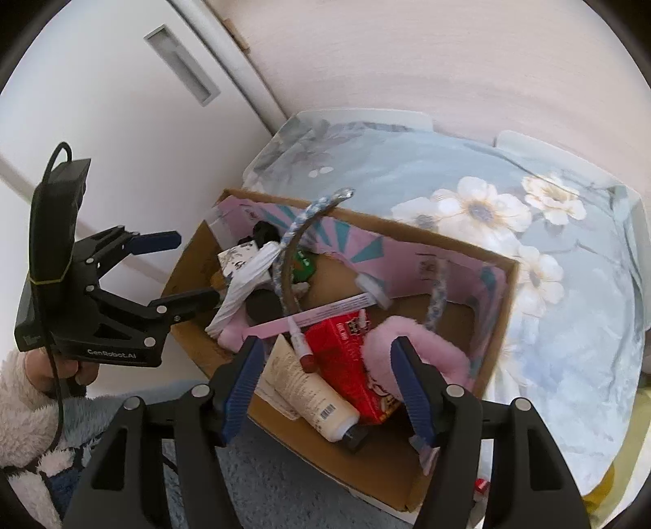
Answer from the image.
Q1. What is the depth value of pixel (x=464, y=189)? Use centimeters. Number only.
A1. 24.6

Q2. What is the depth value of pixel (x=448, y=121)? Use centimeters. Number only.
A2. 27.6

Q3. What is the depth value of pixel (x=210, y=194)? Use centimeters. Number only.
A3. 43.2

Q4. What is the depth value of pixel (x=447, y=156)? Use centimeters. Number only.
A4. 27.5

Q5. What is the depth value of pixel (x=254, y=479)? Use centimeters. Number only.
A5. 65.6

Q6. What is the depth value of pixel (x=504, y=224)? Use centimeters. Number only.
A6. 21.0

